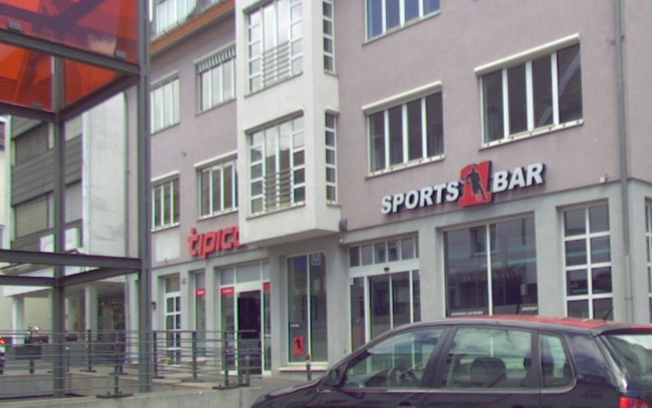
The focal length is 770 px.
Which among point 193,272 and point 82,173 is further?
point 82,173

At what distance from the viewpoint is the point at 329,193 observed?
18387mm

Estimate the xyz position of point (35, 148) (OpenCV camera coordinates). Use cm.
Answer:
(-1139, -202, 3313)

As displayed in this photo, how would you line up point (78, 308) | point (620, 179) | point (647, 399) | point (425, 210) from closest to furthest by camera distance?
1. point (647, 399)
2. point (620, 179)
3. point (425, 210)
4. point (78, 308)

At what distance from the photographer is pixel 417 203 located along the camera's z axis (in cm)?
1608

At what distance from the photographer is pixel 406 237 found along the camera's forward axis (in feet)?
55.5

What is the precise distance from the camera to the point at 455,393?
15.5ft

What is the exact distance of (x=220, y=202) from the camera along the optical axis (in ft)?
72.8

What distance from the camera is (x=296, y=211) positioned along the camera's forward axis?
18.1 metres

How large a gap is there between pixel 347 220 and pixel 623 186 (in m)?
7.06

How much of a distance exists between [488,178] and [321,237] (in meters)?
5.12

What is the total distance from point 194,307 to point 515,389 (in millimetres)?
19288

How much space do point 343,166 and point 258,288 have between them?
448 cm

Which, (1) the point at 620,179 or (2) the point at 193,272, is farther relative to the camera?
(2) the point at 193,272

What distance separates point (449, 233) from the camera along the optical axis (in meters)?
15.7

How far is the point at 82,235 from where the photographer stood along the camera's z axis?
1132 inches

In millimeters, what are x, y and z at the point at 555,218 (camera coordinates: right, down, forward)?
(4165, 231, 13629)

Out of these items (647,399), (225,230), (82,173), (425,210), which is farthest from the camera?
(82,173)

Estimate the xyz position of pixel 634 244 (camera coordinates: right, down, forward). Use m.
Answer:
(5.15, 0.63, 12.33)

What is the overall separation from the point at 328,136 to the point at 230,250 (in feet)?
15.6

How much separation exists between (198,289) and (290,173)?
425cm

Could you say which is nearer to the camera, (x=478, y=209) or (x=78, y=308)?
(x=478, y=209)

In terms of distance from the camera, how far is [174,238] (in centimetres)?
2383
